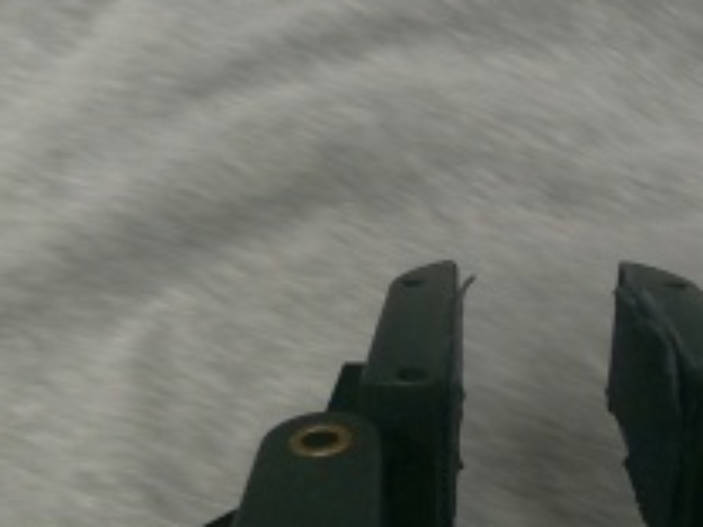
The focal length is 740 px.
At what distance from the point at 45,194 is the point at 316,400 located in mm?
86

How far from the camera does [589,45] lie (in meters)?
0.192

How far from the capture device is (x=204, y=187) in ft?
0.611

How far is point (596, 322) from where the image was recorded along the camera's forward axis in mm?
154

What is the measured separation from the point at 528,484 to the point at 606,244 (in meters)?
0.058

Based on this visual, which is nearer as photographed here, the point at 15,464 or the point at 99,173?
the point at 15,464

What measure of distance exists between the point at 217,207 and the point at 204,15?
0.206ft

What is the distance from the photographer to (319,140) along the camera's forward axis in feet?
0.617

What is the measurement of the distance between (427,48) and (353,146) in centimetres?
3.7

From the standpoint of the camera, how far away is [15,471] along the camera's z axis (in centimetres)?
15.9

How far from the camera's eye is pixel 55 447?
0.527 feet

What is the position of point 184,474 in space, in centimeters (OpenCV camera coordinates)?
(-3.3, 4.3, 15.3)

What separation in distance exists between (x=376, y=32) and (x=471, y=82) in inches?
1.22

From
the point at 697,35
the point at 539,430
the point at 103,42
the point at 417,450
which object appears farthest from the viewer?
the point at 103,42

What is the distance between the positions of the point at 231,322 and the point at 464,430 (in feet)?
0.186

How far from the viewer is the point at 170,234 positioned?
0.181 metres

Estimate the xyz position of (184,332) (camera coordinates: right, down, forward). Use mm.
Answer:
(-35, 15, 168)

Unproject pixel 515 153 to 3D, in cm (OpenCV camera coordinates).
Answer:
(4.1, -2.7, 17.8)

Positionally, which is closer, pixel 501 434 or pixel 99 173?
pixel 501 434

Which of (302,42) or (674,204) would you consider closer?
(674,204)

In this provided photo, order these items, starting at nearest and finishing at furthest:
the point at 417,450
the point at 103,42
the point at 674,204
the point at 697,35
the point at 417,450 < the point at 674,204 < the point at 697,35 < the point at 103,42

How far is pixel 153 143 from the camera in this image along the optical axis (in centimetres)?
19.5

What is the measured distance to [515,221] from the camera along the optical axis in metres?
0.169
